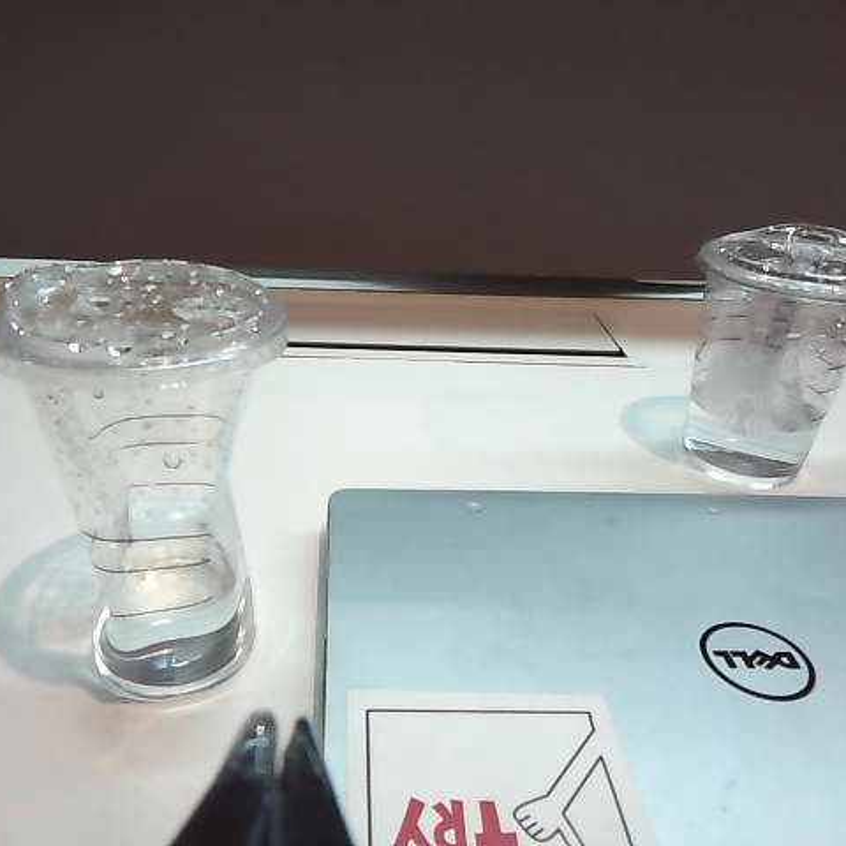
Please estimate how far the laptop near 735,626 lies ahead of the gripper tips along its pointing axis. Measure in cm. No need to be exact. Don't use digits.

eighteen centimetres

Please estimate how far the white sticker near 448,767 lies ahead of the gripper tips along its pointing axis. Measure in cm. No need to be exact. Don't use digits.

eleven centimetres

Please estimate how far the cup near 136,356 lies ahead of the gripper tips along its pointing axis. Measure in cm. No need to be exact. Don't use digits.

fourteen centimetres

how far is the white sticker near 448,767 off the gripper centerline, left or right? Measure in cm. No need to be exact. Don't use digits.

four centimetres to the right

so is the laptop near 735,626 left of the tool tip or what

no

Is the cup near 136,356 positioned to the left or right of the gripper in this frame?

left

